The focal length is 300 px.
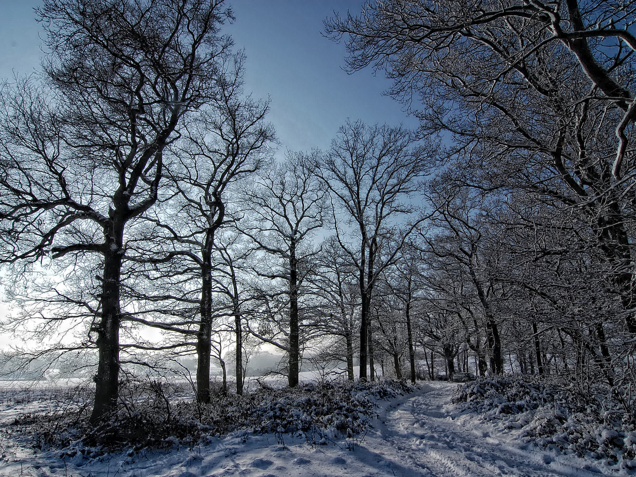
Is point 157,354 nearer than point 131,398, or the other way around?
point 131,398

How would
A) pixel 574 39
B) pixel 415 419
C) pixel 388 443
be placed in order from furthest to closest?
pixel 415 419 → pixel 388 443 → pixel 574 39

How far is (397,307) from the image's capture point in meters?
21.9

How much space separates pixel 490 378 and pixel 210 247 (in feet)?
40.2

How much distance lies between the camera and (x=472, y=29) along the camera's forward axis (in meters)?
5.96

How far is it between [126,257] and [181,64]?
629 centimetres

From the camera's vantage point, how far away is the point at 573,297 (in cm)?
641

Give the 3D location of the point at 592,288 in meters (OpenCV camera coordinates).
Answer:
(5.13, 0.94, 5.63)

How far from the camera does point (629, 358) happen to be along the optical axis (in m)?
4.76

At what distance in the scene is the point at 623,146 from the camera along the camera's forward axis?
4.41 meters

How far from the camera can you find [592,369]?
539 cm

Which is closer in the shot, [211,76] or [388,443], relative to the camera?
[388,443]

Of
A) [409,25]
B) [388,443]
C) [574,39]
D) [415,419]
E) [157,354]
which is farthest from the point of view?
[157,354]

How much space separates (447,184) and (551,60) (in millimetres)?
3427

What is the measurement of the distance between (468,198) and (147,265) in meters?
9.99

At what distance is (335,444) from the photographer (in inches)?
224

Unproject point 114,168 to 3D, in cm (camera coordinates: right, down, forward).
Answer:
(-614, -210, 912)

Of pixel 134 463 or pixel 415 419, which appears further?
pixel 415 419

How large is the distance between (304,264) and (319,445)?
1096 cm

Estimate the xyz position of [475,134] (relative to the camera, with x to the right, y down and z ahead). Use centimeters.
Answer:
(376, -247, 719)

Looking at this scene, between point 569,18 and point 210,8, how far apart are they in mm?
9444

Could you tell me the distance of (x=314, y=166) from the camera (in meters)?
18.0

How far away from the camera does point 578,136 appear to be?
6.27 metres
